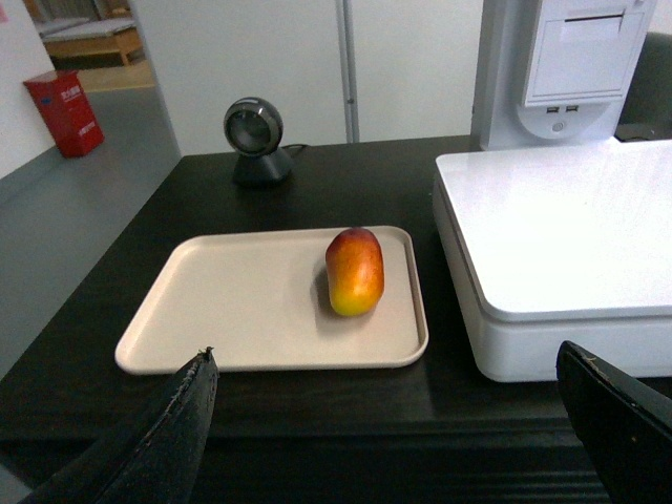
the flat beige plastic tray located at (230, 315) approach depth from the jaw tips: 11.1 in
sideways offset of the flat beige plastic tray located at (230, 315) from fingertips: 5.1 in left
